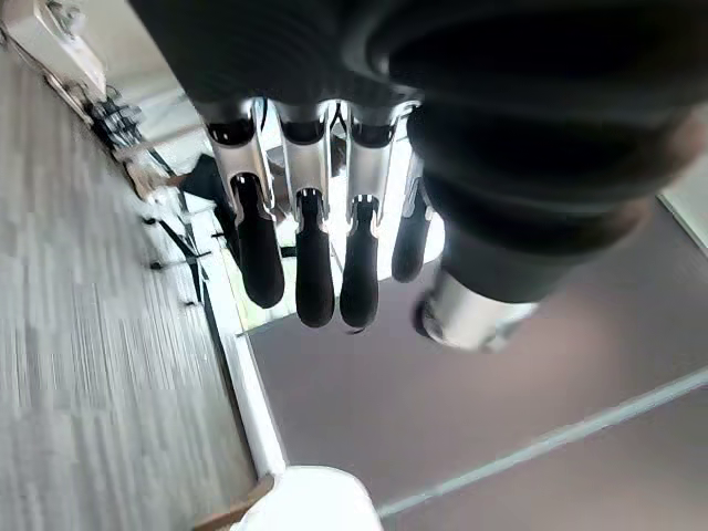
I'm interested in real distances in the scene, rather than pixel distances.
[request] Kindly provide the distance between the spot at (x=540, y=287) and the spot at (x=138, y=361). Answer in a sentence.
[reply] The 3D distance between the spot at (x=540, y=287) and the spot at (x=138, y=361) comes to 1.454 m.
[request] Guess how far the spot at (x=569, y=86) is from the lens. Answer in a sentence.
[reply] Measured from the camera, the spot at (x=569, y=86) is 0.061 m away.
[request] Let me know the depth of the spot at (x=181, y=476). Answer in a sentence.
[reply] The distance from the camera to the spot at (x=181, y=476) comes out to 1.246 m.
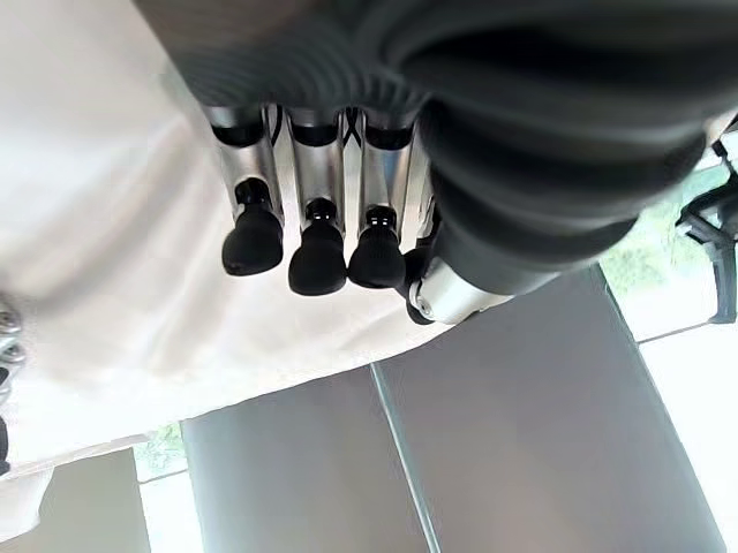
[request] Kindly provide the distance between the spot at (x=85, y=243) and the spot at (x=623, y=236). Answer in a sentence.
[reply] The 3D distance between the spot at (x=85, y=243) and the spot at (x=623, y=236) comes to 0.189 m.
[request] Guess how far the spot at (x=589, y=115) is from the lens. Answer in a sentence.
[reply] Measured from the camera, the spot at (x=589, y=115) is 0.050 m away.
[request] Let me know the depth of the spot at (x=528, y=271). Answer in a sentence.
[reply] The distance from the camera to the spot at (x=528, y=271) comes out to 0.085 m.
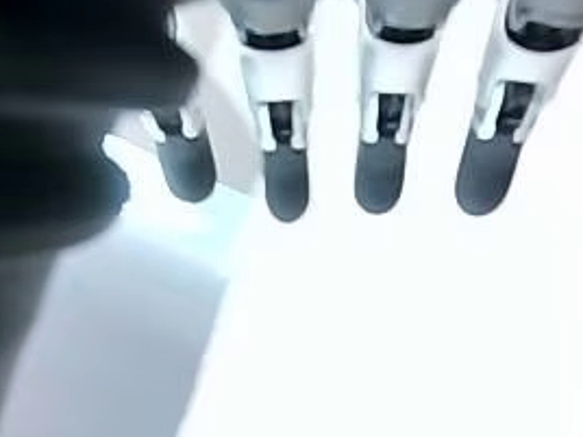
[request] Kindly provide the distance between the spot at (x=140, y=14) and the spot at (x=151, y=88). Answer in a sentence.
[reply] The 3D distance between the spot at (x=140, y=14) and the spot at (x=151, y=88) comes to 0.007 m.
[request] Guess how far the spot at (x=151, y=88) is from the lens. Answer in a sentence.
[reply] Measured from the camera, the spot at (x=151, y=88) is 0.071 m away.
[request] Let me know the depth of the spot at (x=301, y=27). Answer in a sentence.
[reply] The distance from the camera to the spot at (x=301, y=27) comes out to 0.150 m.
